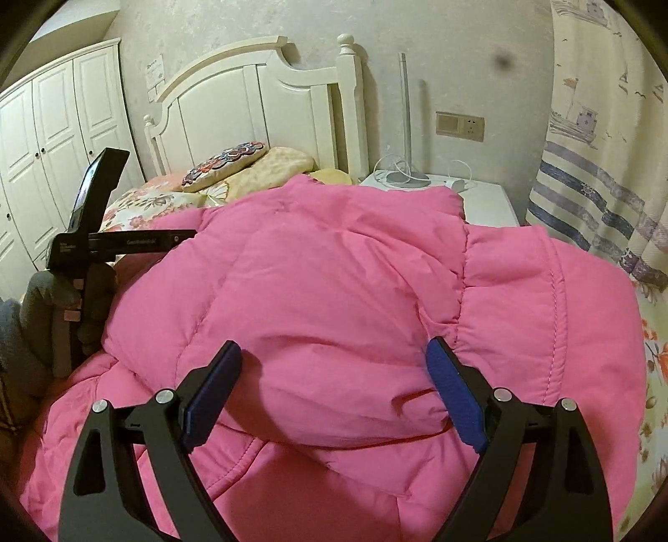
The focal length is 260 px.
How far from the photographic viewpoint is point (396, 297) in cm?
12.5

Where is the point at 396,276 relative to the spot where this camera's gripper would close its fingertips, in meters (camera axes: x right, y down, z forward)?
(0.031, -0.036, 0.005)

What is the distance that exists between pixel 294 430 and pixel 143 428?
6.4 centimetres

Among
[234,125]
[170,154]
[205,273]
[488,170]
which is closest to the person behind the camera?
[205,273]

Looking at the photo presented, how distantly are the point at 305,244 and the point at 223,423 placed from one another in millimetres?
108

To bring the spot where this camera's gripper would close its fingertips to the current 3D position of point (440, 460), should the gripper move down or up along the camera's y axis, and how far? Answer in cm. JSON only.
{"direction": "down", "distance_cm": 4.2}

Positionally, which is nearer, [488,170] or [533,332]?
[533,332]

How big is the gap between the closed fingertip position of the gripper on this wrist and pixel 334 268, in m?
0.041

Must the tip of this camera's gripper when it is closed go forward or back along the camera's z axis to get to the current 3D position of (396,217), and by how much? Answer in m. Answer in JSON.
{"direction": "forward", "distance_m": 0.032}

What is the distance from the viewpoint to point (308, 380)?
0.329 feet

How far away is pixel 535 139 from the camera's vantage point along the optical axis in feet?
1.947

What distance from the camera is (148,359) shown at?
12.4cm

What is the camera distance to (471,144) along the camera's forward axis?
724 mm

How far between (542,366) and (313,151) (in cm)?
104.6

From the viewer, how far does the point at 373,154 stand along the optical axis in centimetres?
90.4

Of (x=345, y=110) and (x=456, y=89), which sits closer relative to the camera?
(x=456, y=89)

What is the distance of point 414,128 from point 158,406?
3.199 ft

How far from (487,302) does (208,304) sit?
0.512ft

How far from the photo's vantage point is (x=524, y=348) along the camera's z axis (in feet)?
0.324

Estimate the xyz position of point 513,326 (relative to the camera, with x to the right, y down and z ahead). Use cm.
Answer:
(9.1, 2.6, 10.8)

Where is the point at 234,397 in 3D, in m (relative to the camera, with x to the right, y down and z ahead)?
(-0.046, 0.055, 0.101)

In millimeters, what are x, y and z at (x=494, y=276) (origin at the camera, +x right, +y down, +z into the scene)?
(92, 0, 130)

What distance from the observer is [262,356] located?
11.0cm

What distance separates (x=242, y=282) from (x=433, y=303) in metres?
0.103

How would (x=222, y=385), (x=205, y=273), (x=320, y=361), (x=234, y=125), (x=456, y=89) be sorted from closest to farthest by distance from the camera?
(x=222, y=385)
(x=320, y=361)
(x=205, y=273)
(x=456, y=89)
(x=234, y=125)

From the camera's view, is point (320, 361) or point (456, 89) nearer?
point (320, 361)

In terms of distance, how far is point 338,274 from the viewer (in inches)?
5.22
